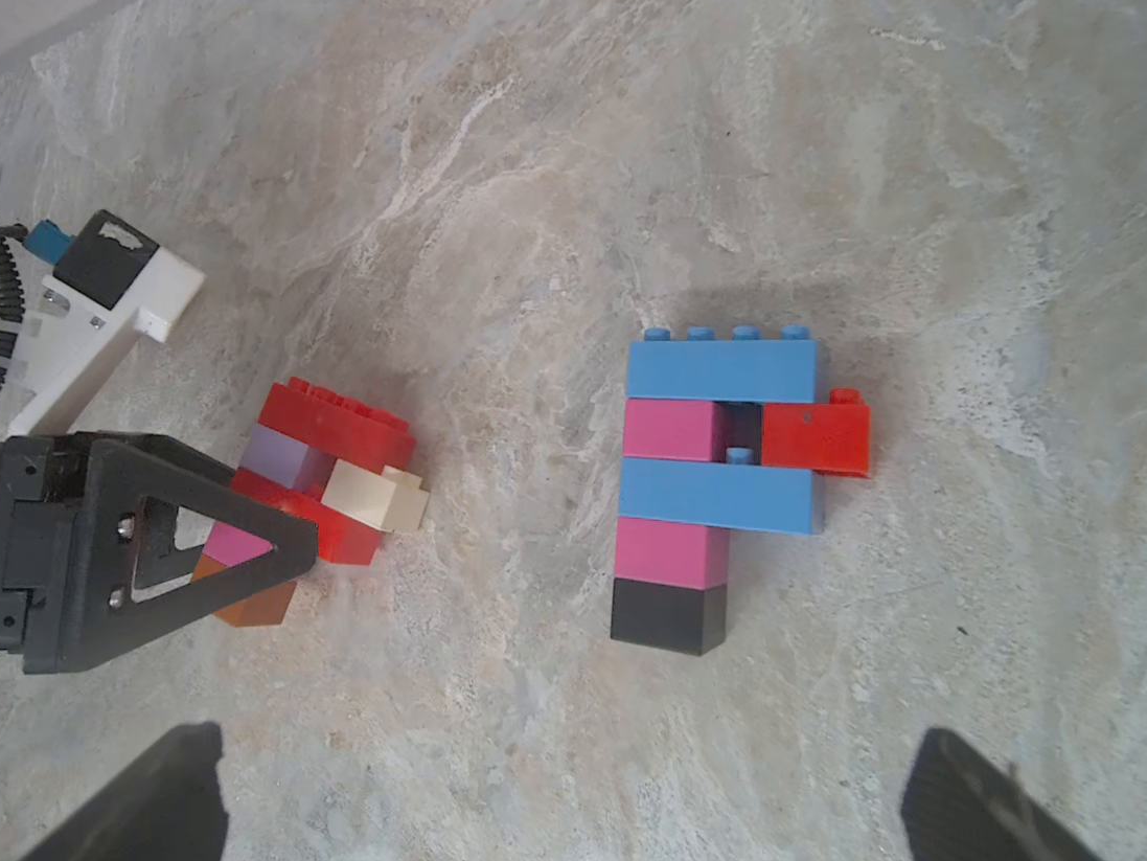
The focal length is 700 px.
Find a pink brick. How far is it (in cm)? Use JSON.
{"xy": [660, 550], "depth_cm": 23.6}
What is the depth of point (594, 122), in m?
0.32
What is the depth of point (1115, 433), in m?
0.21
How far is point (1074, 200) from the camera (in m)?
0.23
